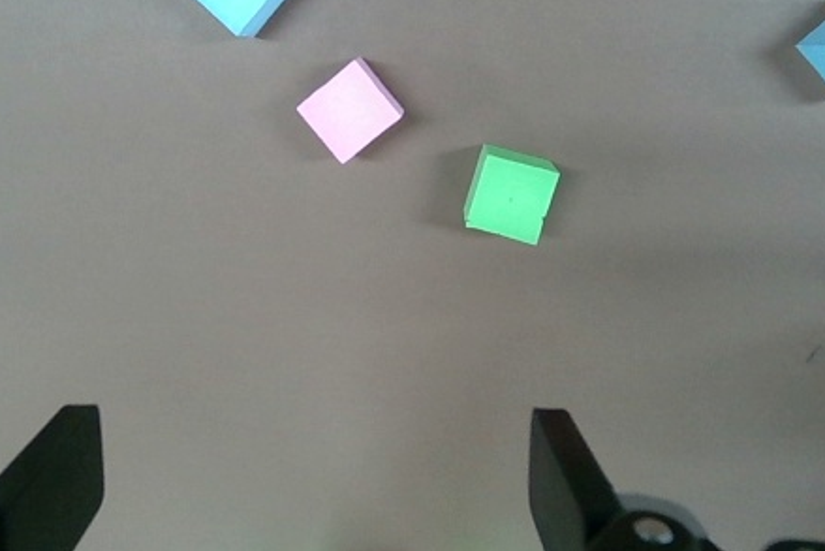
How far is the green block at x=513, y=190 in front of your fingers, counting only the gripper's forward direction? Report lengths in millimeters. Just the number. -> 421
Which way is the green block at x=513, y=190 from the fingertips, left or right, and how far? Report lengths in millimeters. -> right 131
